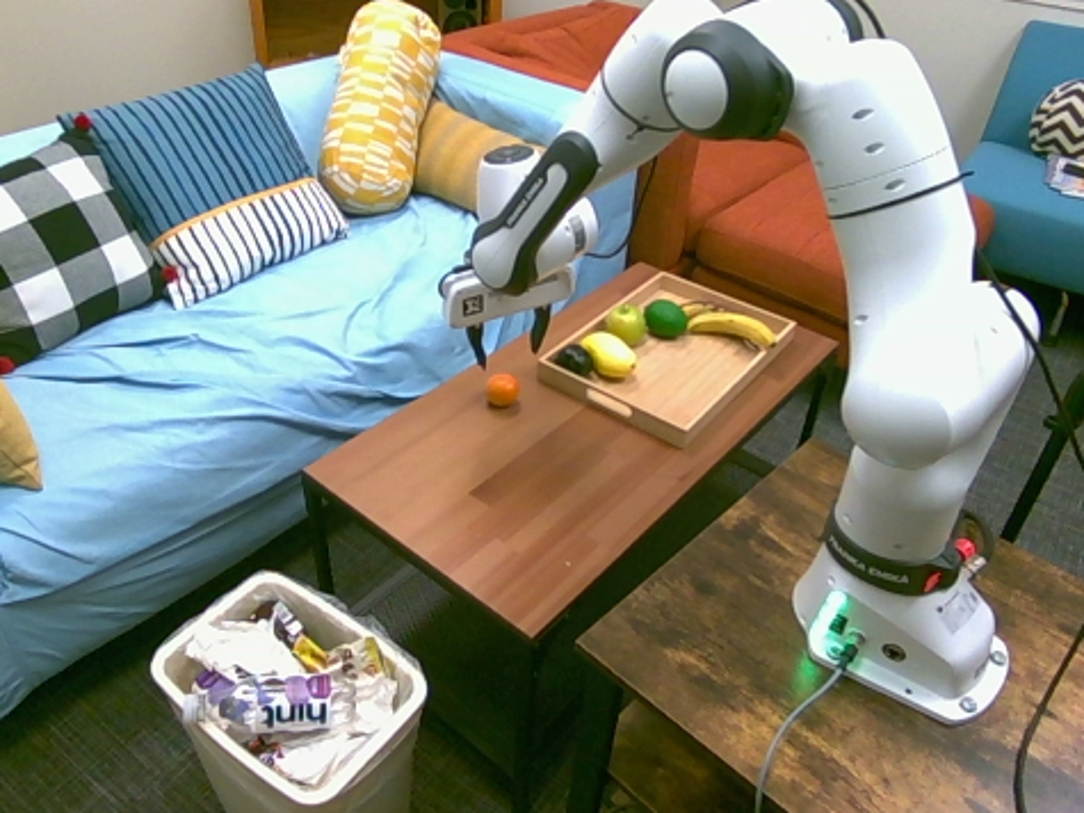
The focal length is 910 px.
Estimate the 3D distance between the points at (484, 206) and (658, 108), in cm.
33.4
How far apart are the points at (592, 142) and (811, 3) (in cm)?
25.1
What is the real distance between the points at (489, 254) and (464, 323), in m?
0.219
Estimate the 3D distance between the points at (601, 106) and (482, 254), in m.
0.241
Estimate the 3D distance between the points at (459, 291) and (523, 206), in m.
0.251
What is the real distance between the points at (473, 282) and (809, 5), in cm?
58.8
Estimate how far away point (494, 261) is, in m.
1.099
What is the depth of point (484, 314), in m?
1.307
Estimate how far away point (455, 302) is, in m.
1.274
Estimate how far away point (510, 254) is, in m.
1.084
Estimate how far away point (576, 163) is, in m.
0.973
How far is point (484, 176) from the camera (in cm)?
117.5
